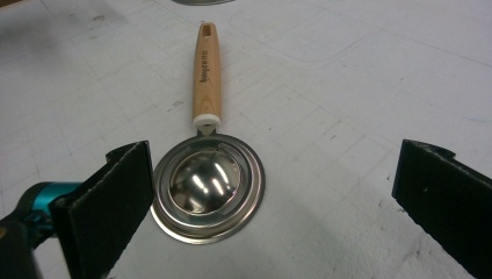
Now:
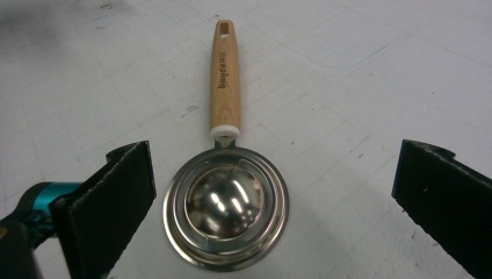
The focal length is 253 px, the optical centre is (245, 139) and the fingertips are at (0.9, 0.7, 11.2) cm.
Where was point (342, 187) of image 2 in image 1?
[315, 165]
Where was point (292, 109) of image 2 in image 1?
[271, 100]
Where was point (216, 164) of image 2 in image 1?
[197, 149]
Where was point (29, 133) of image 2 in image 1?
[25, 132]
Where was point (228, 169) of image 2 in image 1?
[209, 153]
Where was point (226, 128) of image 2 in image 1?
[207, 116]
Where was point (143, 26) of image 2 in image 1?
[133, 33]
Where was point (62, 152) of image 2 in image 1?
[55, 148]
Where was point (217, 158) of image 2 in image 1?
[198, 144]
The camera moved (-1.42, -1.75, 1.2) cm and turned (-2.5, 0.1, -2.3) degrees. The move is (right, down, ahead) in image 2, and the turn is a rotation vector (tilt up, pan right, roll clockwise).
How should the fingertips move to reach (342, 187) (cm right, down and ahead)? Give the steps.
In image 1: (315, 165)
Lens distortion: small
Corrected for the turn = (315, 165) rotated by (2.5, -0.1, 2.3) degrees = (313, 157)
Disparity in y = 157 − 187 = -30 px
Pixels from centre = 157 − 139 = 18 px
Depth = (focal length × move down − pixels from centre × move ahead) / disparity = (253 × (-1.75) − 18 × 1.2) / (-30) = (-442.75 − 21.6) / (-30) = -464.35 / (-30) = 15.5 cm
Right of the camera = (x − centre x) × depth / focal length = (342 − 245) × 15.5 / 253 = 5.9 cm
Down from the camera = (y − centre y) × depth / focal length = (187 − 139) × 15.5 / 253 = 2.9 cm
From the fingertips = (right, down, depth) − fingertips = (5.9, 2.9, 15.5) − (0.9, 0.7, 11.2) = (5.0, 2.2, 4.3) cm
Is that point where the fingertips would close? no
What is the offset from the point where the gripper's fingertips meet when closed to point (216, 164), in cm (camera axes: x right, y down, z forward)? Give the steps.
In image 1: (197, 149)
Lens distortion: small
Corrected for the turn = (197, 149) rotated by (2.5, -0.1, 2.3) degrees = (196, 136)
Disparity in y = 136 − 164 = -28 px
Pixels from centre = 136 − 139 = -3 px
Depth = (focal length × move down − pixels from centre × move ahead) / disparity = (253 × (-1.75) − (-3) × 1.2) / (-28) = (-442.75 − (-3.6)) / (-28) = -439.15 / (-28) = 15.7 cm
Right of the camera = (x − centre x) × depth / focal length = (216 − 245) × 15.7 / 253 = -1.8 cm
Down from the camera = (y − centre y) × depth / focal length = (164 − 139) × 15.7 / 253 = 1.6 cm
From the fingertips = (right, down, depth) − fingertips = (-1.8, 1.6, 15.7) − (0.9, 0.7, 11.2) = (-2.7, 0.9, 4.5) cm
Is that point where the fingertips would close? no
